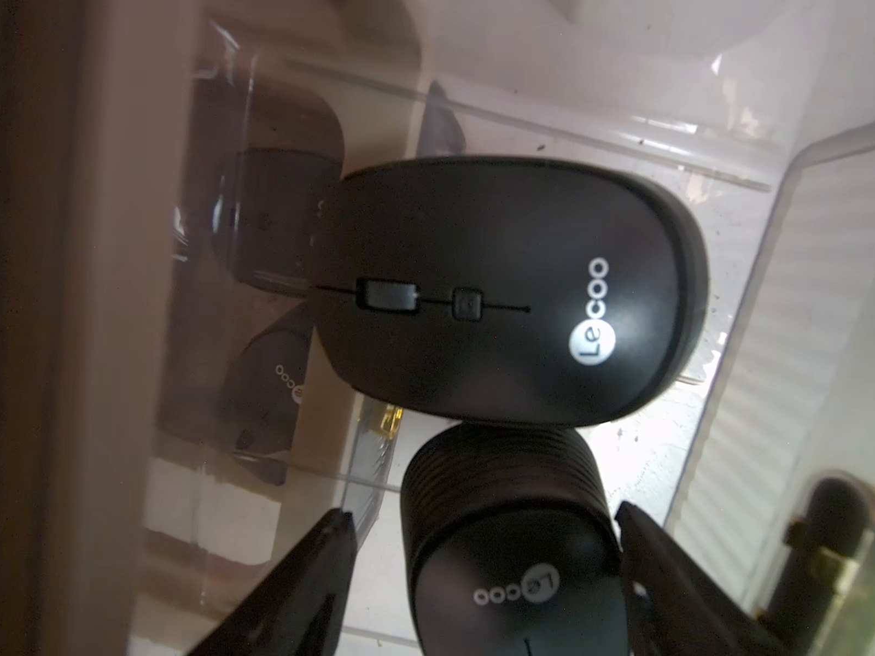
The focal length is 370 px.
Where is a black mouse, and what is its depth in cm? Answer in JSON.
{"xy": [511, 573], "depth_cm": 8.8}
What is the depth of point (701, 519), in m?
0.206
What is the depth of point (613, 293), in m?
0.082
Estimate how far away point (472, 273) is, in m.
0.087
